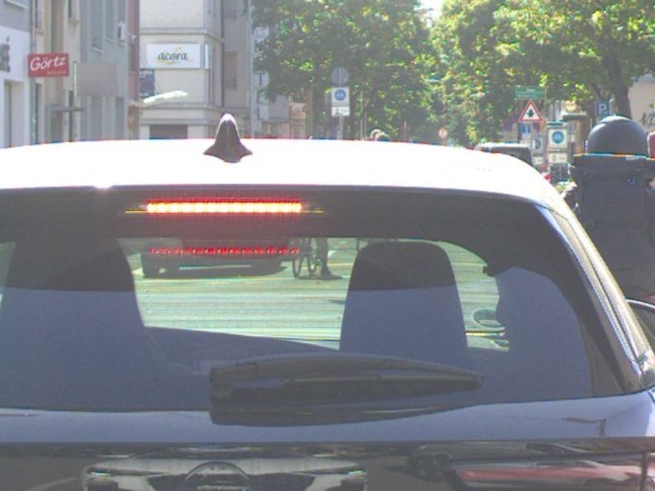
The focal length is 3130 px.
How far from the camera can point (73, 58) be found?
2462 inches

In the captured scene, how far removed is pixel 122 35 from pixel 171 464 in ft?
239

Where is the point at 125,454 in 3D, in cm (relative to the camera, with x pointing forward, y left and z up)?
(455, 29, -30)

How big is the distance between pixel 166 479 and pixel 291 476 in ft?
0.59

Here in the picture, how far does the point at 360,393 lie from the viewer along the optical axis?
4.66 metres

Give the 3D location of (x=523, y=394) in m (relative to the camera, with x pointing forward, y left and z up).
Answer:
(4.75, -0.30, -0.22)

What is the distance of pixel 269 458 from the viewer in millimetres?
4603

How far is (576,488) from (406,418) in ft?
0.90

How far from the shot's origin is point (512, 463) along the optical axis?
183 inches

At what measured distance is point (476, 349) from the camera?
4790mm

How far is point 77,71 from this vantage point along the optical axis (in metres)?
62.6

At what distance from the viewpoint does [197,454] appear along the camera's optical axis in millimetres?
4558

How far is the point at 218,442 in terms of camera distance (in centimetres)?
463

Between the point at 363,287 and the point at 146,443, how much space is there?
0.50 metres

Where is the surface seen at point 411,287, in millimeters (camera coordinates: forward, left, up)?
(4901, -130, -66)

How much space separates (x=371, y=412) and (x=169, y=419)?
0.32 metres

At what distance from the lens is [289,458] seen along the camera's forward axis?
14.9ft
